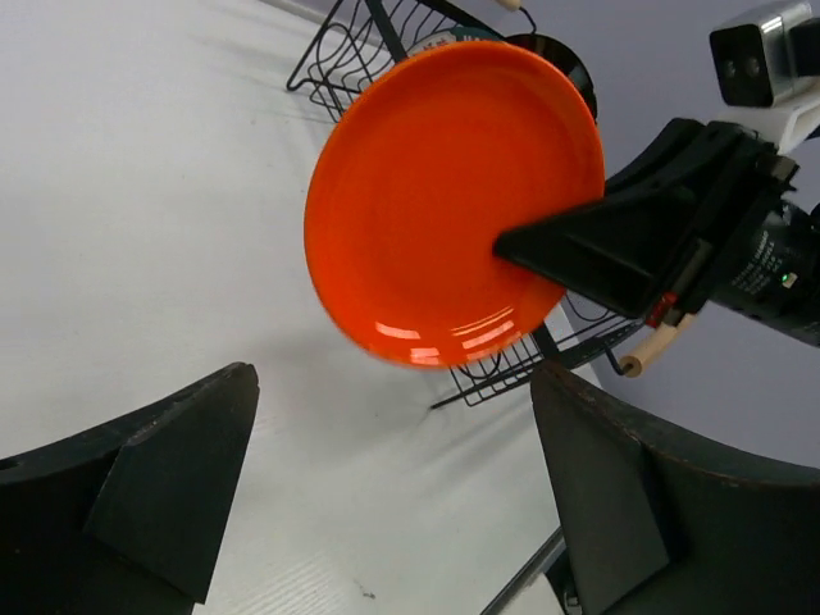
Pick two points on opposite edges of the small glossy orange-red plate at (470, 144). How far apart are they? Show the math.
Physical span ≈ 14.6 cm
Opposite edges: (389, 359), (511, 46)
Span in the image = √((511 - 389)² + (359 - 46)²) = 336 px
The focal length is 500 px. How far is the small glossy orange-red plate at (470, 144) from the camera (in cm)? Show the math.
Depth = focal length × physical span / span in the image = 500 × 14.6 / 336 = 21.7 cm
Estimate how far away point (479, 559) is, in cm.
44.8
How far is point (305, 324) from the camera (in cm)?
42.4
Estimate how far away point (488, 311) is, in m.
0.262
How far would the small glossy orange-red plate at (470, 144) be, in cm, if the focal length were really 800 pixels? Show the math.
Depth = focal length × physical span / span in the image = 800 × 14.6 / 336 = 34.8 cm
